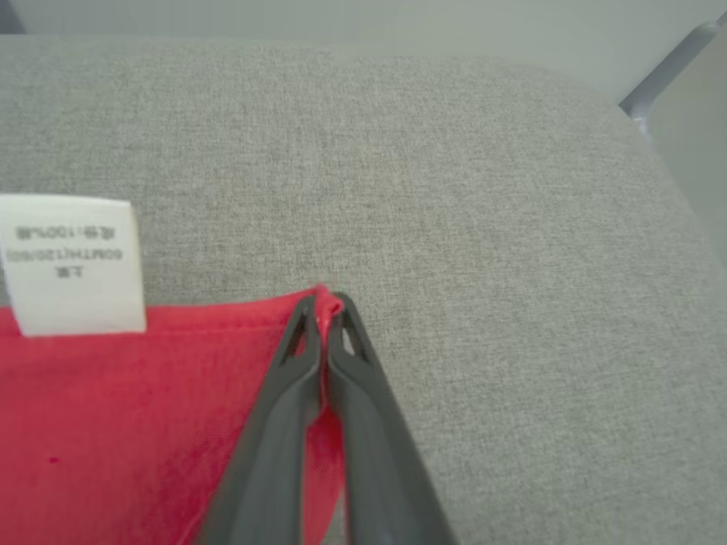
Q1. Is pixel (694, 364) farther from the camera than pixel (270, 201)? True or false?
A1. true

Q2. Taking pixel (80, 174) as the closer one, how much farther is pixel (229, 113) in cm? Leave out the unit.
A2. 3.4

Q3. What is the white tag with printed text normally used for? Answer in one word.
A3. Labelling

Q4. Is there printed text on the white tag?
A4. Yes, there is.

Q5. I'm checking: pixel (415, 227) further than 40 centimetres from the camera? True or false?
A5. false

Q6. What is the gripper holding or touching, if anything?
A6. The gripper is pinching the edge of a piece of red fabric.

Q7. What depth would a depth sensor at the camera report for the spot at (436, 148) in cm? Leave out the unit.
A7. 18.7

